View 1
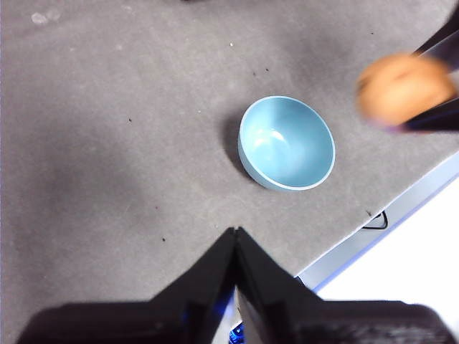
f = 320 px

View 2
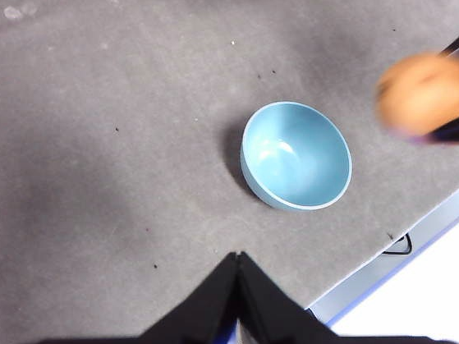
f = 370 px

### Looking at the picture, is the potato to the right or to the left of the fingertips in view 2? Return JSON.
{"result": "right"}

